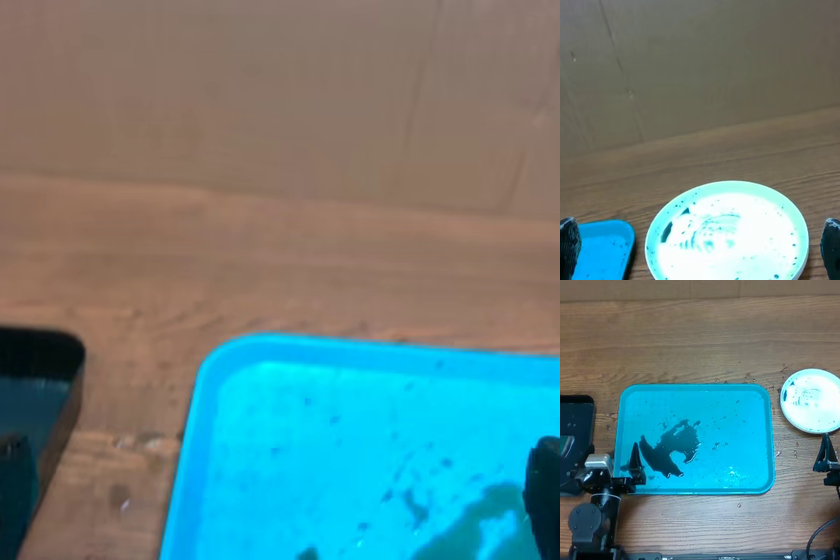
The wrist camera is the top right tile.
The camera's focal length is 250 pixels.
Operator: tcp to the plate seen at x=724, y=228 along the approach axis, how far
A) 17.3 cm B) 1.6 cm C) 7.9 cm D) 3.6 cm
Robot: A
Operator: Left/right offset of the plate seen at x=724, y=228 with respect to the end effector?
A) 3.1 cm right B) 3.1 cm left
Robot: A
